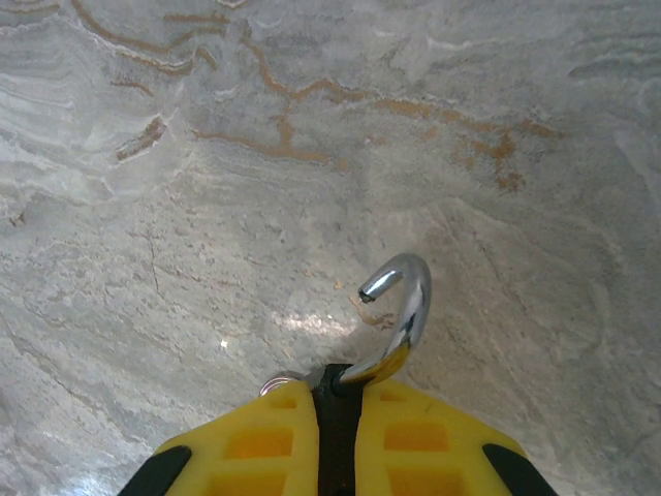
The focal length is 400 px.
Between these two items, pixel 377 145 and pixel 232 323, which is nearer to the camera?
pixel 377 145

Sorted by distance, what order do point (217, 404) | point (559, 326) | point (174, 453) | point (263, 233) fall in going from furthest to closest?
1. point (217, 404)
2. point (263, 233)
3. point (559, 326)
4. point (174, 453)

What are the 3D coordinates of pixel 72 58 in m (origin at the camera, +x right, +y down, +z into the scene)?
(-0.084, -0.062, 0.130)

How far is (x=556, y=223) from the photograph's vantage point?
80 millimetres

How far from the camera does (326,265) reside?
0.343 feet

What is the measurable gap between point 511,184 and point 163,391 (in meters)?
0.132

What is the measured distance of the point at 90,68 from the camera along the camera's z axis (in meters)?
0.127

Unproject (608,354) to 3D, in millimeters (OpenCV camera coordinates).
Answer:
(56, 22, 81)

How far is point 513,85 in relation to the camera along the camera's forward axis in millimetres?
78

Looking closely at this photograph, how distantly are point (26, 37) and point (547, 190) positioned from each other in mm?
170

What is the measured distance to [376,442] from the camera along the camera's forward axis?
0.211 feet

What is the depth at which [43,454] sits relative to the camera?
19.3cm

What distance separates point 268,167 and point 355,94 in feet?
0.098

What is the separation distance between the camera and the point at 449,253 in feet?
0.297

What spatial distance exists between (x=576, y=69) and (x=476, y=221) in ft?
0.109

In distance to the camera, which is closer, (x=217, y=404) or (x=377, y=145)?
(x=377, y=145)

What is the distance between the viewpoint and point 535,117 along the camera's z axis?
0.255ft

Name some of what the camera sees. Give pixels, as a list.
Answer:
- padlock (415, 303)
